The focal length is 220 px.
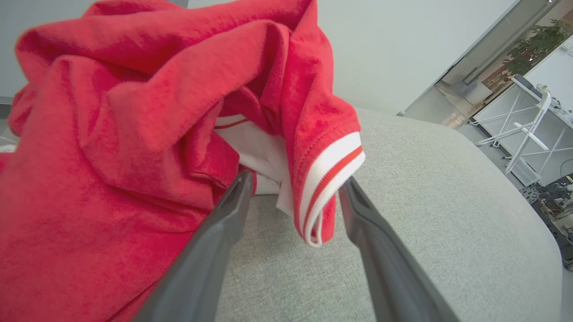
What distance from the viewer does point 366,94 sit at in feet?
2.55

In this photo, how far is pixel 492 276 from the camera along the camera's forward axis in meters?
0.24

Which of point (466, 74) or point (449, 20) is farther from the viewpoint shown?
point (466, 74)

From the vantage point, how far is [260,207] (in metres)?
0.17

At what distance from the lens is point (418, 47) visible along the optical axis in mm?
703

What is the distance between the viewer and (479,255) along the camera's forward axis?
266mm

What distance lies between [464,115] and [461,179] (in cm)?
359.4

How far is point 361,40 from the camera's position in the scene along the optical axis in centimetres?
60.1

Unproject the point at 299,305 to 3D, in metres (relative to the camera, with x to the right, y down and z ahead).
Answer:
(0.008, 0.079, 0.138)

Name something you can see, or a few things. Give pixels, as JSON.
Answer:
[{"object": "red clothing", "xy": [134, 133]}, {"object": "striped cuff", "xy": [331, 174]}]

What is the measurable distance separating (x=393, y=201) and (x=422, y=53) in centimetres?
72.5

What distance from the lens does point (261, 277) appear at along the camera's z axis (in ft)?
0.47

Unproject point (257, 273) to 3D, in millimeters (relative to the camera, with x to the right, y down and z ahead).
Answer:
(-19, 62, 143)

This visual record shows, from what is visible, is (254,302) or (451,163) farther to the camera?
(451,163)

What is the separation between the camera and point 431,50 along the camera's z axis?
2.422 ft

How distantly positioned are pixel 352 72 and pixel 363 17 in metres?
0.15

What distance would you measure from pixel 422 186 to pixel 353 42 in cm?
47.4

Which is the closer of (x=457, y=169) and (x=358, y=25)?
(x=457, y=169)
